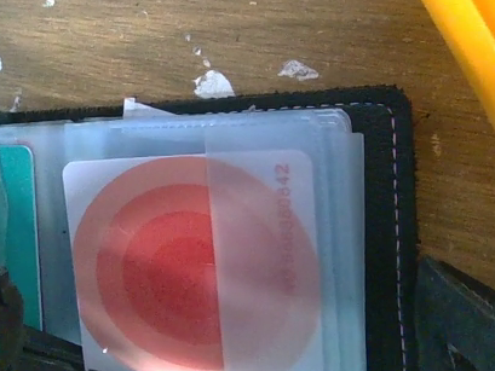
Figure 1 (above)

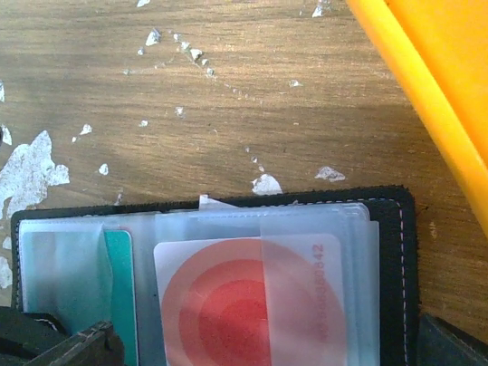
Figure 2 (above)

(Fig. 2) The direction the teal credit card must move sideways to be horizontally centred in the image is right.
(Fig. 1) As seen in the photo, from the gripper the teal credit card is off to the left.
